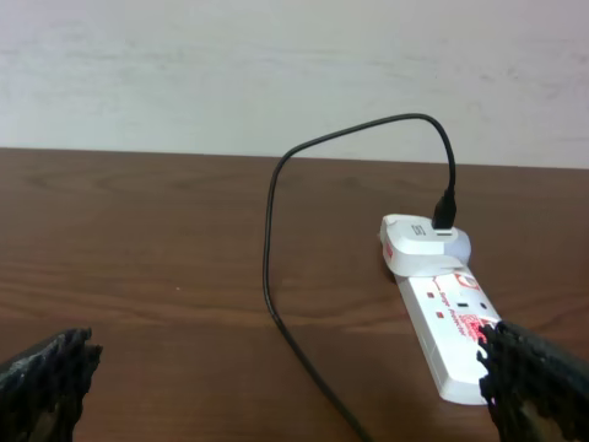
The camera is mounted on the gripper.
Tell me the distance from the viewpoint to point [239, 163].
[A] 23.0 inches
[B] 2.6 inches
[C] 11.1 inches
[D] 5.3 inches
[A] 23.0 inches
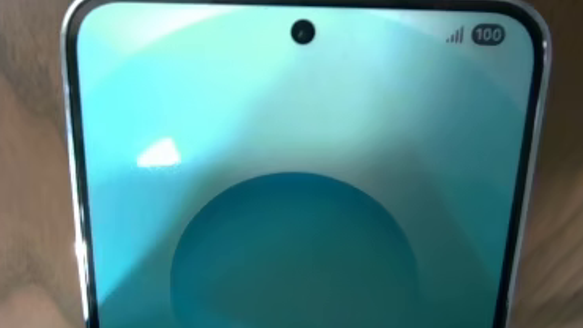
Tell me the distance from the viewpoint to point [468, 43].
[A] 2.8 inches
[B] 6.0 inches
[A] 2.8 inches
